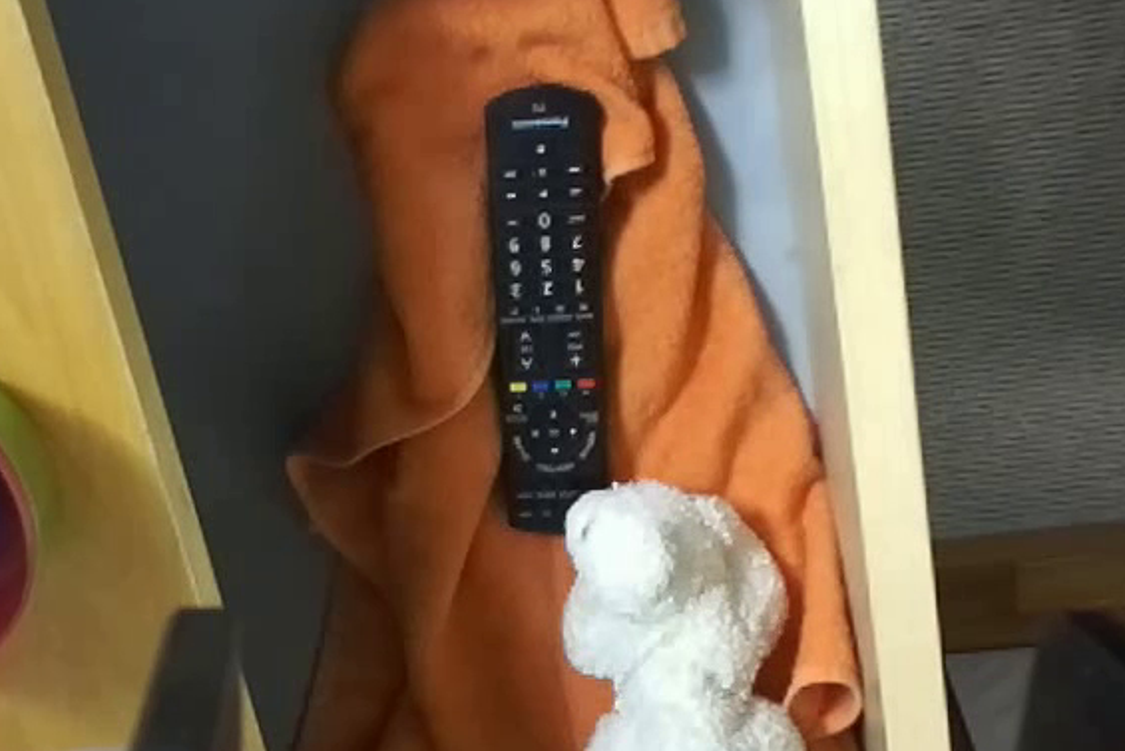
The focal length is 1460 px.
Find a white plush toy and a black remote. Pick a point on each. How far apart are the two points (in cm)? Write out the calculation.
White plush toy: at (672, 616), depth ≈ 66.1 cm
Black remote: at (540, 122), depth ≈ 65.1 cm
Offset in the image plane ≈ 22.9 cm
Depth offset = 66.1 − 65.1 = 1.0 cm
Distance = √(offset in the image plane² + depth offset²) = √(22.9² + 1.0²) = 22.9 cm
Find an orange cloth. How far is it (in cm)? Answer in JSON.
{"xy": [450, 716], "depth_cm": 77.7}
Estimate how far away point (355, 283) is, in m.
0.734
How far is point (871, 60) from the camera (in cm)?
48.7
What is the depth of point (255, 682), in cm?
83.8
